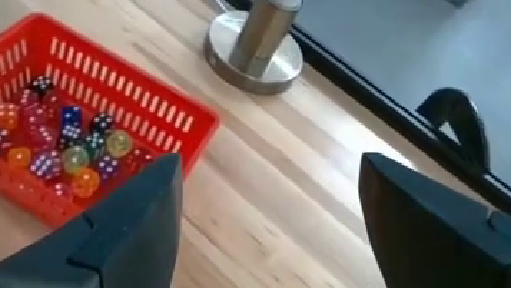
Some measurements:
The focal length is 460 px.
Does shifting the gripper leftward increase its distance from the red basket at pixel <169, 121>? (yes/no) no
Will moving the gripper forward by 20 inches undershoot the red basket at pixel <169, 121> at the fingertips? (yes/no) no
